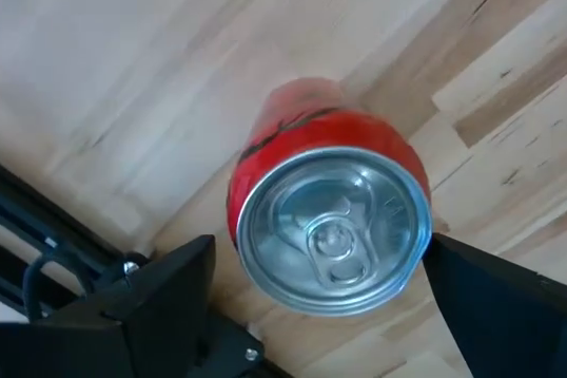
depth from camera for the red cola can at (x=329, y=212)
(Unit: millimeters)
94 mm
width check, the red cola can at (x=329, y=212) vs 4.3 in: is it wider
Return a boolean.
false
